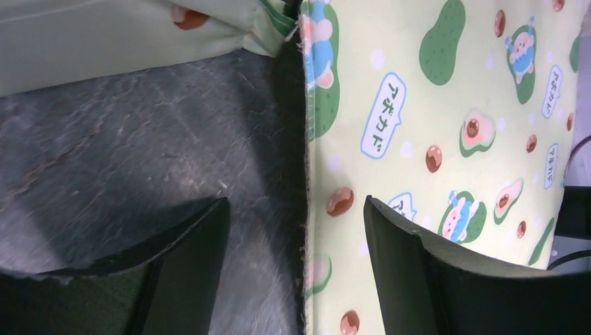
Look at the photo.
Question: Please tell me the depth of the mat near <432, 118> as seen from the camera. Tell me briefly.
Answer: Estimated at 186 mm.

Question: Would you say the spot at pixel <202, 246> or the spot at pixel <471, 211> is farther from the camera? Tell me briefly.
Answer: The more distant is the spot at pixel <471, 211>.

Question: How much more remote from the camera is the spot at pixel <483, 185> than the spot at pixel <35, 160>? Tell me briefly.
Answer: The spot at pixel <483, 185> is farther by 117 mm.

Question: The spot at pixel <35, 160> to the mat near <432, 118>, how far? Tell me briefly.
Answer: That's roughly 197 mm.

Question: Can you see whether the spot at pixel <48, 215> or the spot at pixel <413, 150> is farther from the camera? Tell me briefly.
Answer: The spot at pixel <413, 150> is further away.

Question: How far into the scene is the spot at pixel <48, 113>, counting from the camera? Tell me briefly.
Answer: About 113 mm from the camera.

